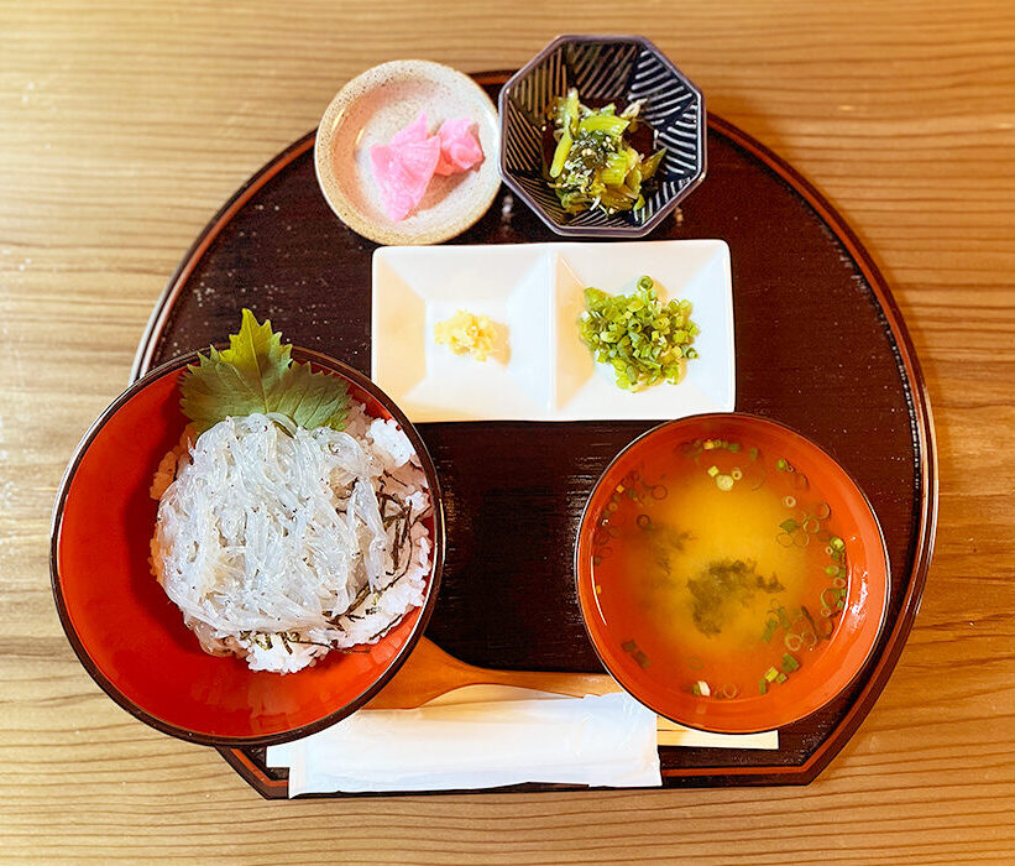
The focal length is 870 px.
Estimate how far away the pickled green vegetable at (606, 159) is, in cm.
40.8
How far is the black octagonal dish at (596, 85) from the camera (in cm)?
40.8
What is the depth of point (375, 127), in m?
0.418
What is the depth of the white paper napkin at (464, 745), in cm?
37.9
